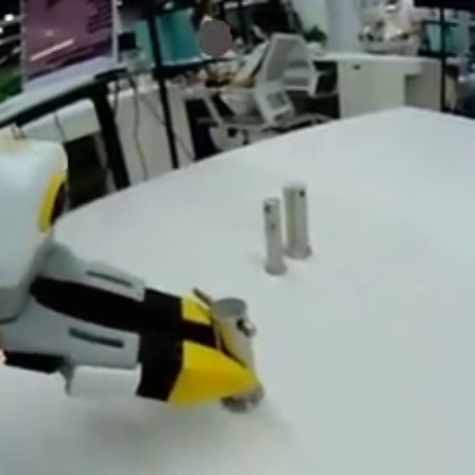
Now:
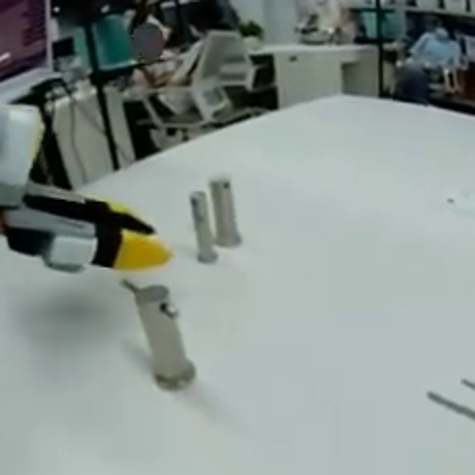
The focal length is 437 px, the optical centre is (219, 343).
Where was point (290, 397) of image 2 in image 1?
[363, 433]
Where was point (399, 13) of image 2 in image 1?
[463, 27]
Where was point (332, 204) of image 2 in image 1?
[406, 222]
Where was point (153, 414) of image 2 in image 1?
[218, 434]
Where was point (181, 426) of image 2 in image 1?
[244, 456]
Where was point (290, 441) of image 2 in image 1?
out of view
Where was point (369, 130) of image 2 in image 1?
[439, 146]
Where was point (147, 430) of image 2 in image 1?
[205, 457]
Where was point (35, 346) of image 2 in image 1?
hidden
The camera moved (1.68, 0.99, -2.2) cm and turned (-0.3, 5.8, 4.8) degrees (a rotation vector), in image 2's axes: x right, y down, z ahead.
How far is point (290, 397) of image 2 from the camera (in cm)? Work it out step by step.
Same point in image 1: (363, 433)
Lens distortion: too large to triangulate
Depth by eye ≈ 25.2 cm
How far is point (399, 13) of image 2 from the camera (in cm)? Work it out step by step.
Same point in image 1: (463, 27)
Lens distortion: too large to triangulate
Depth by eye ≈ 358.2 cm
